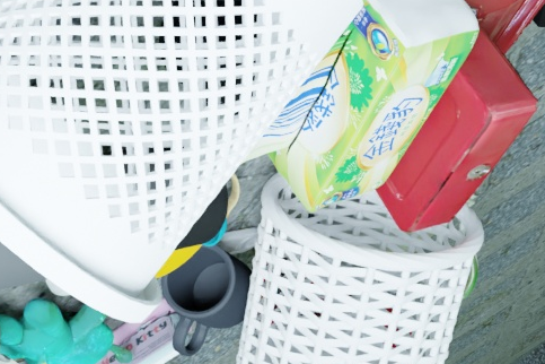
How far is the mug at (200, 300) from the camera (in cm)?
97.1
